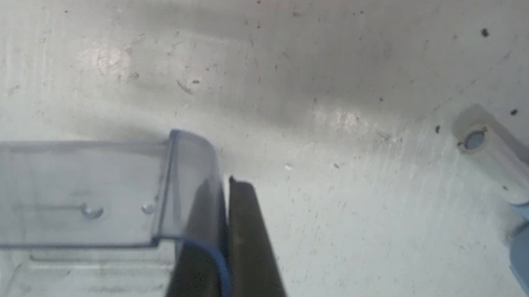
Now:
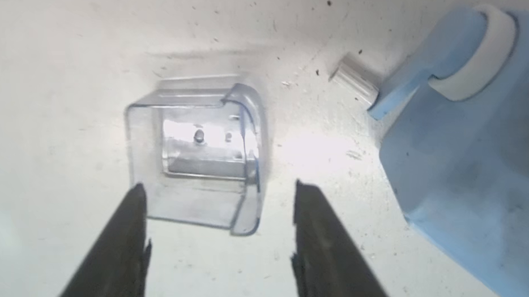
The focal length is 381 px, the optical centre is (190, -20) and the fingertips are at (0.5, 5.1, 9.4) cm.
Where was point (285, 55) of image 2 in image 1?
[393, 98]
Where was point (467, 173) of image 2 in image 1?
out of view
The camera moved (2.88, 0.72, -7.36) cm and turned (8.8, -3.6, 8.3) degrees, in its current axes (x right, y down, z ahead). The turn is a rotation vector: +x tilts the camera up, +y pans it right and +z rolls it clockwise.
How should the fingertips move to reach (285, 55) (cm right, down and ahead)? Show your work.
Match in image 1: (393, 98)
Lens distortion: small
Corrected for the turn = (393, 98) rotated by (-8.8, 3.6, -8.3) degrees = (459, 135)
Shift in x = 459 - 285 = 174 px
Pixels from centre = 459 - 190 = 269 px
Depth = (focal length · move right - pixels from centre · move ahead) / shift = (381 · 2.88 - 269 · (-7.36)) / 174 = (1097.28 - (-1979.84)) / 174 = 3077.12 / 174 = 17.7 cm
Right of the camera ≈ 4.4 cm
Down from the camera ≈ 3.3 cm
Offset = (right, down, depth) - fingertips = (4.4, 3.3, 17.7) - (0.5, 5.1, 9.4) = (3.9, -1.8, 8.3) cm
Between the fingers? no
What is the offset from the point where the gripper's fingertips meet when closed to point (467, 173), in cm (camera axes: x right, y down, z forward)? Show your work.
Match in image 1: out of view, so can't triangulate
Depth ≈ 12.1 cm
Right of the camera ≈ 8.8 cm
Down from the camera ≈ 5.7 cm
Offset = (right, down, depth) - fingertips = (8.8, 5.7, 12.1) - (0.5, 5.1, 9.4) = (8.3, 0.6, 2.7) cm
Between the fingers? no
